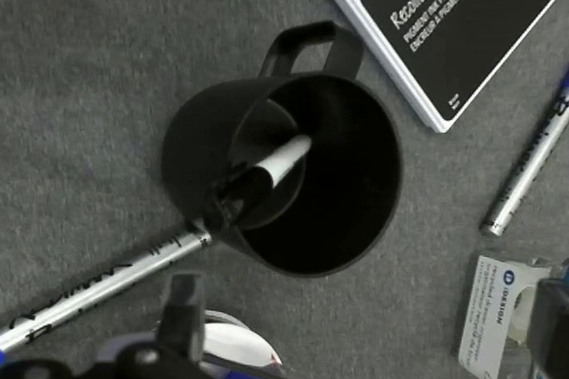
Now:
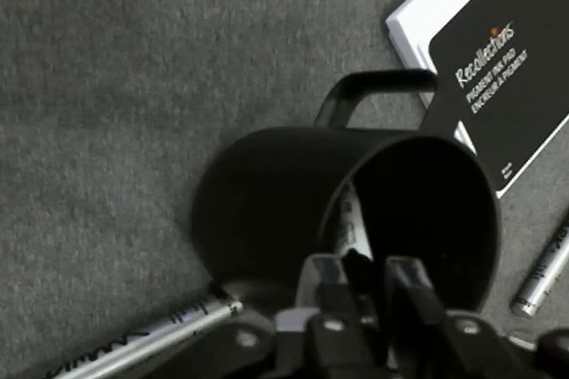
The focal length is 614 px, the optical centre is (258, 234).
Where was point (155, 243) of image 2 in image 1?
[130, 188]
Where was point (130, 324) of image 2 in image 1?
[116, 257]
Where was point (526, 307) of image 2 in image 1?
[493, 228]
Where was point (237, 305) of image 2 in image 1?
[206, 238]
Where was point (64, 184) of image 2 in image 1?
[47, 144]
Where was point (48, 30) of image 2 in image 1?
[18, 18]
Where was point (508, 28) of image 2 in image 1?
out of view
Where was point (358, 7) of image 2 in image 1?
out of view
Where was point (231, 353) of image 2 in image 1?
on the gripper
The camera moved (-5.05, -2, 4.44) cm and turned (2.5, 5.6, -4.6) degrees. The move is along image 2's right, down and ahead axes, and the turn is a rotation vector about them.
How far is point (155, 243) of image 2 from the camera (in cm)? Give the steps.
In image 1: (130, 188)
Lens distortion: small
Without the rotation = (130, 188) rotated by (-2.5, -5.6, 4.6) degrees = (70, 201)
Disparity in x = 70 - 155 = -85 px
Pixels from centre = 70 - 258 = -188 px
Depth = (focal length * move right - pixels from centre * move ahead) / disparity = (614 * (-5.05) - (-188) * 4.44) / (-85) = (-3100.7 - (-834.72)) / (-85) = -2265.98 / (-85) = 26.7 cm
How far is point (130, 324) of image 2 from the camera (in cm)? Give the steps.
In image 1: (116, 257)
Lens distortion: small
Without the rotation = (116, 257) rotated by (-2.5, -5.6, 4.6) degrees = (48, 271)
Disparity in x = 48 - 130 = -82 px
Pixels from centre = 48 - 258 = -210 px
Depth = (focal length * move right - pixels from centre * move ahead) / disparity = (614 * (-5.05) - (-210) * 4.44) / (-82) = (-3100.7 - (-932.4)) / (-82) = -2168.3 / (-82) = 26.4 cm
